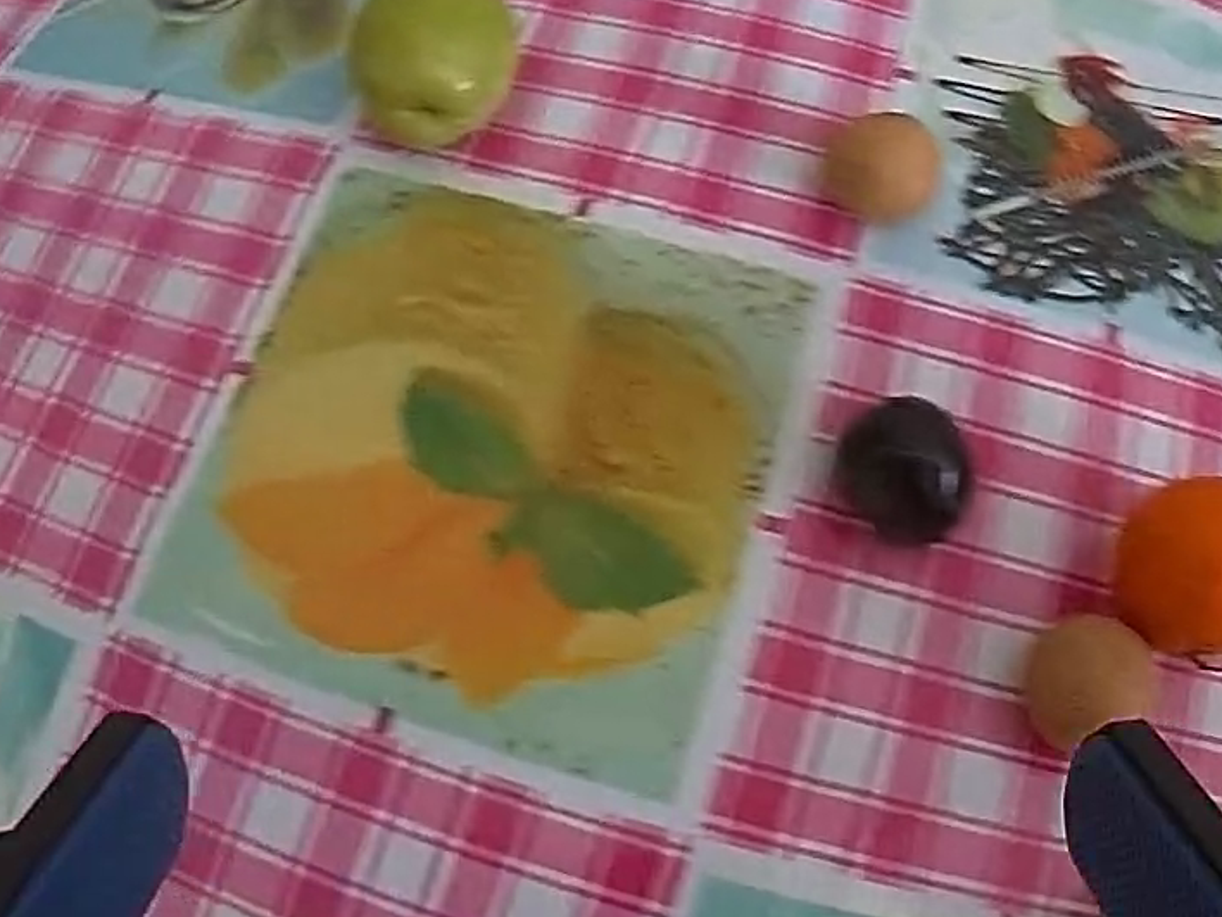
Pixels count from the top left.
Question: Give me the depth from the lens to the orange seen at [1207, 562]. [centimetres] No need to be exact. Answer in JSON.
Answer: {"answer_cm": 16}

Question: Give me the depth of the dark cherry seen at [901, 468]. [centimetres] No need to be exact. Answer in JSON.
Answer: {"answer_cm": 18}

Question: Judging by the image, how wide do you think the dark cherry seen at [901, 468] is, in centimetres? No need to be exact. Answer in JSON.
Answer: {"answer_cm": 3}

